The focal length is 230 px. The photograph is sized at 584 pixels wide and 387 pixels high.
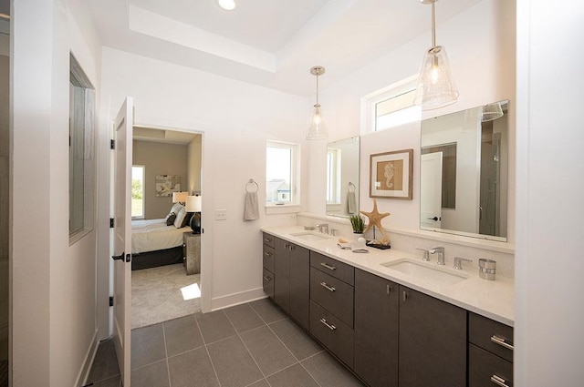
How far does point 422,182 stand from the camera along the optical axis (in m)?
1.99

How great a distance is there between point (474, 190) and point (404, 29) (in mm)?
1394

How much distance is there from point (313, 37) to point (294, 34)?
14.1 inches

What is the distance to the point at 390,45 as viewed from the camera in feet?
7.04

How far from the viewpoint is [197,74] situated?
8.62ft

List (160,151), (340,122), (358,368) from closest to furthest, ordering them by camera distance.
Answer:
(358,368), (340,122), (160,151)

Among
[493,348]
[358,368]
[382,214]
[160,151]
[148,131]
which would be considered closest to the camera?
[493,348]

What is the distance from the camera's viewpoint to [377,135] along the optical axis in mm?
2389

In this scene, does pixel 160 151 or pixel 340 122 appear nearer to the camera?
pixel 340 122

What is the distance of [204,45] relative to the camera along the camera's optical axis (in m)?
2.29

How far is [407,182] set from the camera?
6.84 feet

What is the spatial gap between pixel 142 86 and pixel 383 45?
7.73ft

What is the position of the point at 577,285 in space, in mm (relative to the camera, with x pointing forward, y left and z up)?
(666, -809, -262)

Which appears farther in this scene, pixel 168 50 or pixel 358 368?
pixel 168 50

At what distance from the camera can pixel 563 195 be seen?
69 centimetres

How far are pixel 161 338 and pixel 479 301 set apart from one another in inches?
99.4

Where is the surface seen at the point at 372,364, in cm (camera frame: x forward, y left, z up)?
(153, -53, -112)

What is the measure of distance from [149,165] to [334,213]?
6040 mm

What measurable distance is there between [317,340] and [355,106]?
7.88 ft

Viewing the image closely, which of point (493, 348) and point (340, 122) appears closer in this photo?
point (493, 348)

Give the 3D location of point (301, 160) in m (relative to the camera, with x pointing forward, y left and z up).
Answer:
(3.35, -0.14, 0.47)

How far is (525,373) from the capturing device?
2.47 feet

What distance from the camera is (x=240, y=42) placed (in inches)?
96.6
